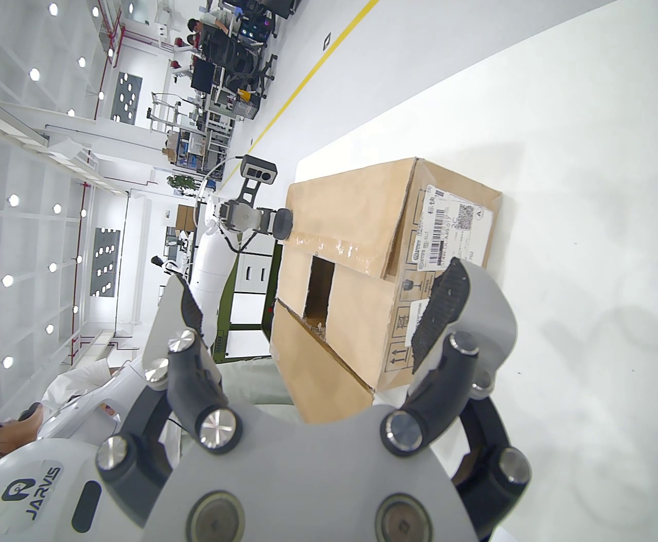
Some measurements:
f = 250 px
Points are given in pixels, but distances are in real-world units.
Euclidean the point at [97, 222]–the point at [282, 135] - 18 ft
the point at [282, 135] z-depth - 10 ft
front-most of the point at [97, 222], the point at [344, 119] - the point at [344, 119]
